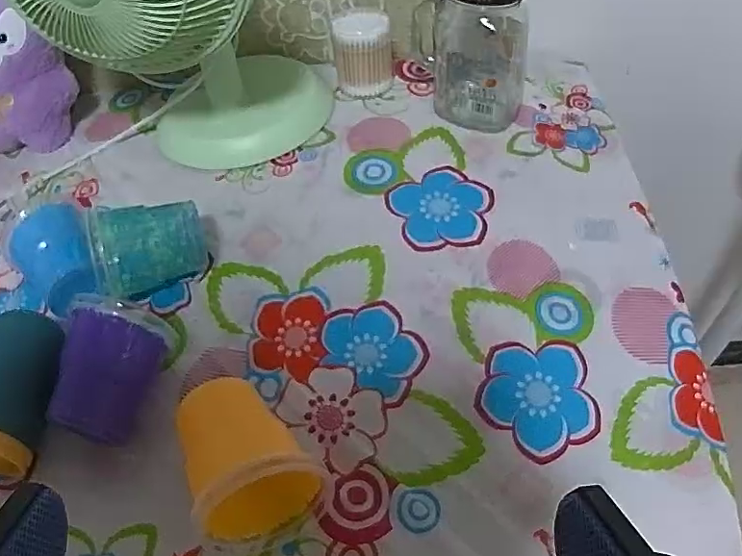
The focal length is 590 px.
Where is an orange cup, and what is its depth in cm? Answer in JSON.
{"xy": [242, 458], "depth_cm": 27.7}
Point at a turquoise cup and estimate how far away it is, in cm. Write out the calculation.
Position in the image: (150, 237)
Opposite edges: (92, 257), (208, 238)
Size in the image = √((208 - 92)² + (257 - 238)²) = 118 px
Physical size ≈ 8.3 cm
Depth = focal length · physical size / size in the image = 590 · 8.3 / 118 = 41.5 cm
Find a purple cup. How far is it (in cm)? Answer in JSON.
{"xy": [107, 371], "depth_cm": 34.0}
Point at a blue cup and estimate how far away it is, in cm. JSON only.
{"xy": [44, 246], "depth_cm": 40.8}
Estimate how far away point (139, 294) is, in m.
0.442
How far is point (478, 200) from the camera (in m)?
0.450
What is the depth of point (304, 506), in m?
0.326
